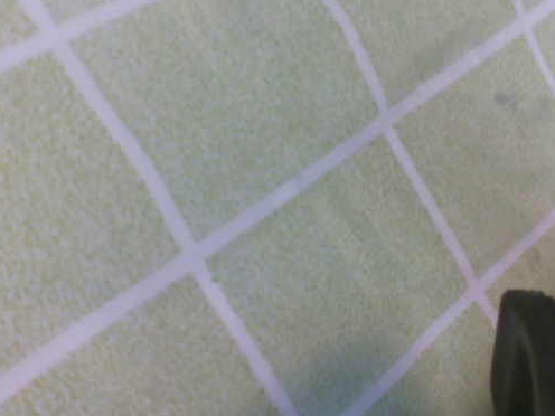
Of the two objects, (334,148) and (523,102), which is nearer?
(334,148)

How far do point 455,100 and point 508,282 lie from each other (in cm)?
4.0

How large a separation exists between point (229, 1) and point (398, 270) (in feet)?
0.193

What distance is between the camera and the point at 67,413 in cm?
10.1

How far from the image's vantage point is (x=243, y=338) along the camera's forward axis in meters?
0.114

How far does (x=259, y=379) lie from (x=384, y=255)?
0.111ft

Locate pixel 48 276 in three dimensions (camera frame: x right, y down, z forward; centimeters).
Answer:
(-3.4, 1.0, 10.2)

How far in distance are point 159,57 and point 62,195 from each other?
2.8cm

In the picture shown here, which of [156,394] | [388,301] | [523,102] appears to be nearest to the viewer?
[156,394]

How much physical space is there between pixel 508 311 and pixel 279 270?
0.038 meters

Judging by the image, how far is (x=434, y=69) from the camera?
0.139 metres

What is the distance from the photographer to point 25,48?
4.10 inches

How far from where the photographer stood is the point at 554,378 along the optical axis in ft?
0.260

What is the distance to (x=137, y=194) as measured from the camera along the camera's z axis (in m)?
0.110

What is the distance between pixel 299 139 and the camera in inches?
4.81

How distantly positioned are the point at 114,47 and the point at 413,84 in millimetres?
59

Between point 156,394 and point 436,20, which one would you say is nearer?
point 156,394

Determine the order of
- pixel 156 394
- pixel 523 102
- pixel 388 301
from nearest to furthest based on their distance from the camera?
pixel 156 394 → pixel 388 301 → pixel 523 102

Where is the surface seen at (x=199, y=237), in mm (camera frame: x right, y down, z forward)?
(-13, 5, 112)

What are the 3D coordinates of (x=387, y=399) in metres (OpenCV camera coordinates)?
(0.020, 0.035, 0.125)

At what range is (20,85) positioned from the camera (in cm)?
10.3

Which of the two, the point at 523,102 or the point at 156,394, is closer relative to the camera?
the point at 156,394

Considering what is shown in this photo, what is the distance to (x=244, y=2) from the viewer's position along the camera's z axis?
121 mm
